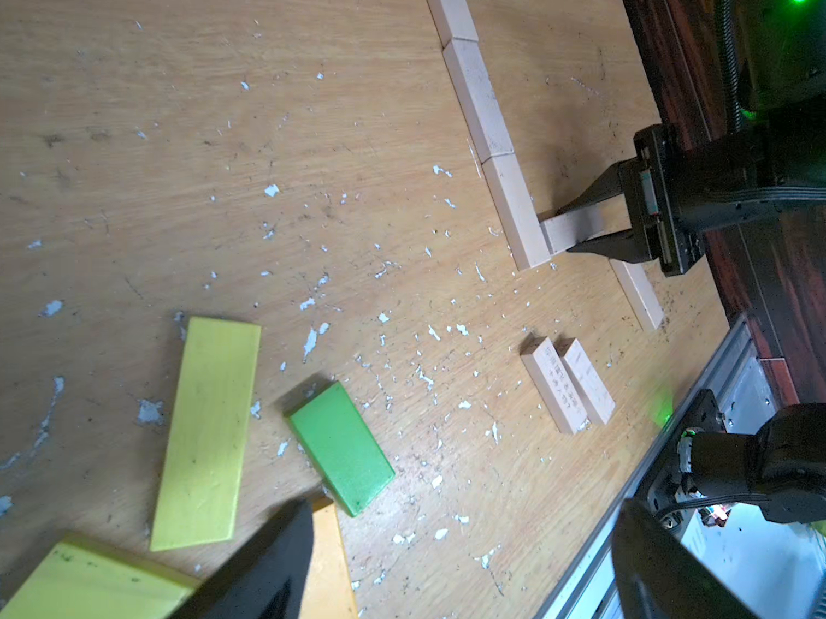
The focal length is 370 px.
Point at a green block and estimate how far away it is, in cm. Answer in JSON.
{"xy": [334, 434], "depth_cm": 19.0}
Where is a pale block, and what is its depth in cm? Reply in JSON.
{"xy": [549, 375], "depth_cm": 29.2}
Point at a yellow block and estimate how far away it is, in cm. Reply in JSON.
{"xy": [196, 509], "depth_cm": 15.5}
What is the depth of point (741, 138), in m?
0.24
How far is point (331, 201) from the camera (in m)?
0.22
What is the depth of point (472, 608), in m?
0.24
